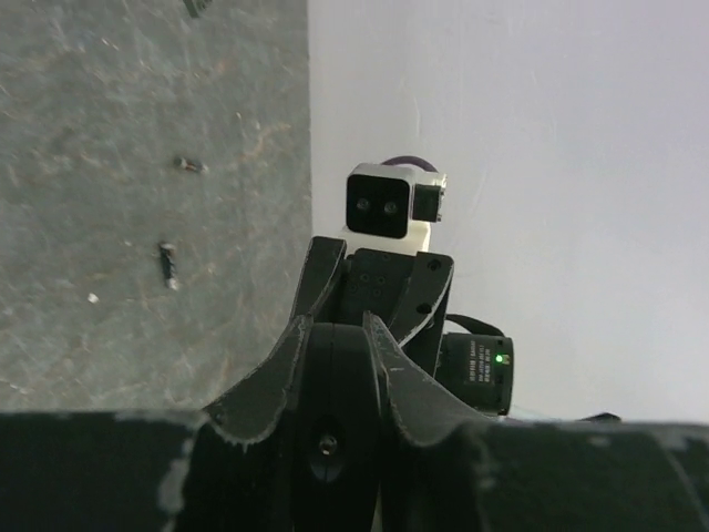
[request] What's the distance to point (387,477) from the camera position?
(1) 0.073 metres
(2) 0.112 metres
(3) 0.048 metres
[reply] (1)
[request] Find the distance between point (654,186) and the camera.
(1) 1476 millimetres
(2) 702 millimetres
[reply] (2)
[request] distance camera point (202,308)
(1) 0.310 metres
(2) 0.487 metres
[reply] (2)
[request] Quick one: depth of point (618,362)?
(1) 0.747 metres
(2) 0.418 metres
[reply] (1)
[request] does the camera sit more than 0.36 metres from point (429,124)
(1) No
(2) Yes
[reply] (2)
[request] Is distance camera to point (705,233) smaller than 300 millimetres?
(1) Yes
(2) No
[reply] (2)
